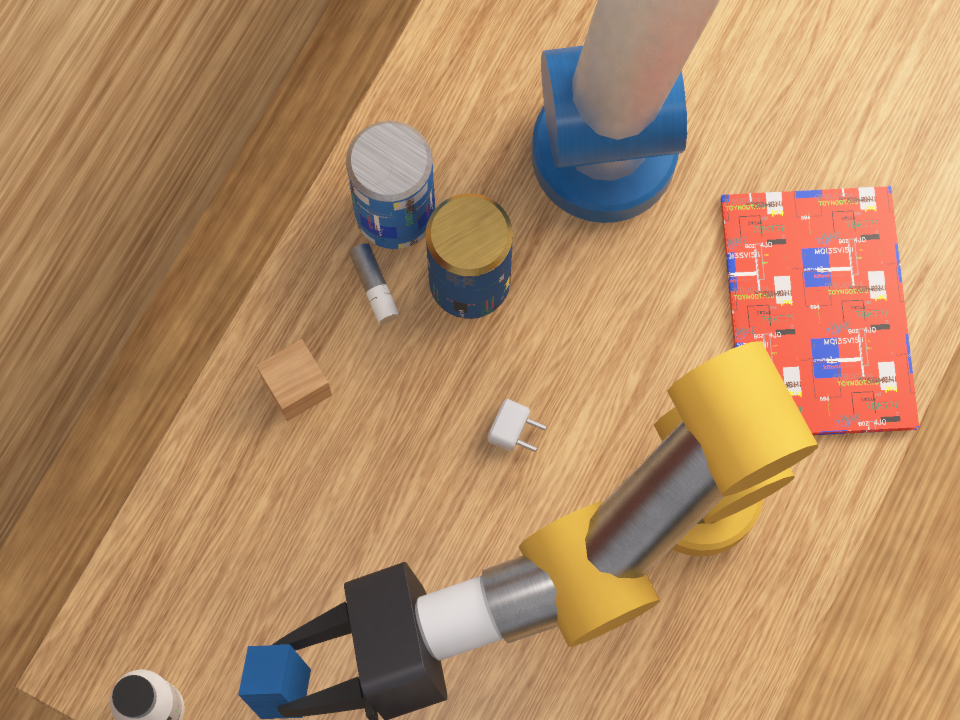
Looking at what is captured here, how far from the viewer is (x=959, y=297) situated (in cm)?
161.3

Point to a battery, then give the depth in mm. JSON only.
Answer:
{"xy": [374, 283], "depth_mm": 1596}

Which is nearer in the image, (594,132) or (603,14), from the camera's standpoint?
(603,14)

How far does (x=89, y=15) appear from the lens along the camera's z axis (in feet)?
5.856

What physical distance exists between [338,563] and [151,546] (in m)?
0.147

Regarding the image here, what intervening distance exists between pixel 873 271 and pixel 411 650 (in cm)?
51.4

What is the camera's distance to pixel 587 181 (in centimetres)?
160.2

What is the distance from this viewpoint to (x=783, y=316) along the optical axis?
5.244 ft

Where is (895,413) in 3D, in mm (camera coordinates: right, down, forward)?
(330, 42, 1577)

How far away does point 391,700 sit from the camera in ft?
4.522

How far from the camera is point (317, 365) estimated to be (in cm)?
155.4

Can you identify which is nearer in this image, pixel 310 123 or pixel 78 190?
pixel 78 190

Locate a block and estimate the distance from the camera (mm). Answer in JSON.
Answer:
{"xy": [294, 380], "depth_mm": 1551}

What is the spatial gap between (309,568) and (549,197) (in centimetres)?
36.0

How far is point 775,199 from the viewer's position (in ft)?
5.331

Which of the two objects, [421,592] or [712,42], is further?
[712,42]

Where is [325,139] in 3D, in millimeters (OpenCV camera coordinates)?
(-188, -269, 2423)

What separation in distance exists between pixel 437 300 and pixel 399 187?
0.125 meters

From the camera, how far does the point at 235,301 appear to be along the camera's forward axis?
2.368m
